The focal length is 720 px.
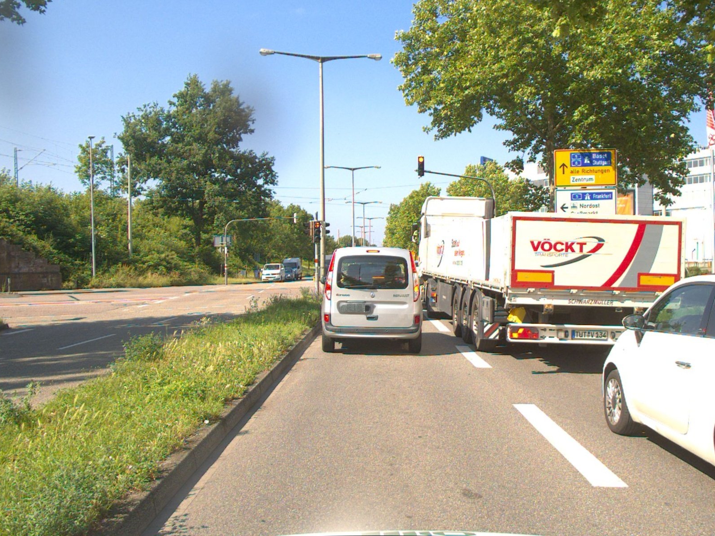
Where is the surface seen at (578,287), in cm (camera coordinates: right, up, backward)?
(311, -26, -1009)

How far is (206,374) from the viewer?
27.2ft

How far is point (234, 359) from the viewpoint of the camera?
31.3 ft

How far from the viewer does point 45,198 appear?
5353 cm

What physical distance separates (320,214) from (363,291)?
1974 centimetres

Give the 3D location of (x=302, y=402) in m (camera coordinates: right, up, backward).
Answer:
(-0.60, -1.42, -8.02)

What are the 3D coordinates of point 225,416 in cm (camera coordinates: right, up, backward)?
(-118, -126, -647)

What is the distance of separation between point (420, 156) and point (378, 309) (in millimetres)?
20247

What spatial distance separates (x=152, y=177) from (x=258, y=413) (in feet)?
244

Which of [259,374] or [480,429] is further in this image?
[259,374]

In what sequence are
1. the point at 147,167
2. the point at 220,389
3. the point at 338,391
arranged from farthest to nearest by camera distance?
the point at 147,167, the point at 338,391, the point at 220,389

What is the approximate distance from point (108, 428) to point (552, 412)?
171 inches

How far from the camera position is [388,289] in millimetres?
12128

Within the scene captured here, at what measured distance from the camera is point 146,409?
5940 mm

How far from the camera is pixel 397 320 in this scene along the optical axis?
12129mm

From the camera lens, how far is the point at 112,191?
63520 millimetres

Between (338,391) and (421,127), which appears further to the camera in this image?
(421,127)

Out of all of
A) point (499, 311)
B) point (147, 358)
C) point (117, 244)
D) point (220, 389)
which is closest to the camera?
point (220, 389)

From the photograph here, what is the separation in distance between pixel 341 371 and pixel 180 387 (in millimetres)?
3634

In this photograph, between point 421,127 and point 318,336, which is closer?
point 318,336

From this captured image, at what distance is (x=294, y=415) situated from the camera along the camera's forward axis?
7338mm

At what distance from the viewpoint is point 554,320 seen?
1308 cm

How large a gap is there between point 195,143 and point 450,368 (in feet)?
241
